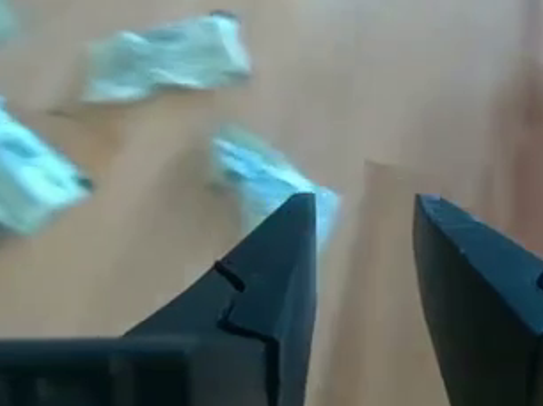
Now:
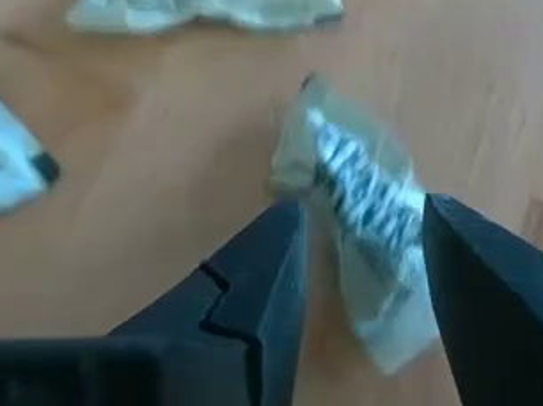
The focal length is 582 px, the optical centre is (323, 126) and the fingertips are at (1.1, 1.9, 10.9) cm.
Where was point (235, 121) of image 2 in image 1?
[185, 146]
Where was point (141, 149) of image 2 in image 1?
[133, 167]
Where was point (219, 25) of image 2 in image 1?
[170, 89]
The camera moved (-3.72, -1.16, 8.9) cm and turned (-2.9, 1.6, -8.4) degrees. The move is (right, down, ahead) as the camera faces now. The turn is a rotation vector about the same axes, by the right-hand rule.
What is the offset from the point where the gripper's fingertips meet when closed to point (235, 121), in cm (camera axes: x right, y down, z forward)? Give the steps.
Match in image 1: (185, 146)
Lens distortion: small
Without the rotation = (185, 146) rotated by (2.9, -1.6, 8.4) degrees = (168, 95)
Parallax in x = 168 − 235 = -67 px
Pixels from centre = 168 − 323 = -155 px
Depth = (focal length × move right − pixels from centre × move ahead) ÷ parallax = (582 × (-3.72) − (-155) × 8.9) ÷ (-67) = (-2165.04 − (-1379.5)) ÷ (-67) = -785.54 ÷ (-67) = 11.7 cm
Right of the camera = (x − centre x) × depth ÷ focal length = (235 − 323) × 11.7 ÷ 582 = -1.8 cm
Down from the camera = (y − centre y) × depth ÷ focal length = (121 − 126) × 11.7 ÷ 582 = -0.1 cm
Offset = (right, down, depth) − fingertips = (-1.8, -0.1, 11.7) − (1.1, 1.9, 10.9) = (-2.9, -2.0, 0.8) cm
Between the fingers? no
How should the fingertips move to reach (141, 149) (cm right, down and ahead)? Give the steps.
Match in image 1: (133, 167)
Lens distortion: small
Without the rotation = (133, 167) rotated by (2.9, -1.6, 8.4) degrees = (113, 108)
Parallax in y = 108 − 149 = -41 px
Pixels from centre = 108 − 126 = -18 px
Depth = (focal length × move down − pixels from centre × move ahead) ÷ parallax = (582 × (-1.16) − (-18) × 8.9) ÷ (-41) = (-675.12 − (-160.2)) ÷ (-41) = -514.92 ÷ (-41) = 12.6 cm
Right of the camera = (x − centre x) × depth ÷ focal length = (141 − 323) × 12.6 ÷ 582 = -3.9 cm
Down from the camera = (y − centre y) × depth ÷ focal length = (149 − 126) × 12.6 ÷ 582 = 0.5 cm
Offset = (right, down, depth) − fingertips = (-3.9, 0.5, 12.6) − (1.1, 1.9, 10.9) = (-5.0, -1.4, 1.7) cm
Between the fingers? no
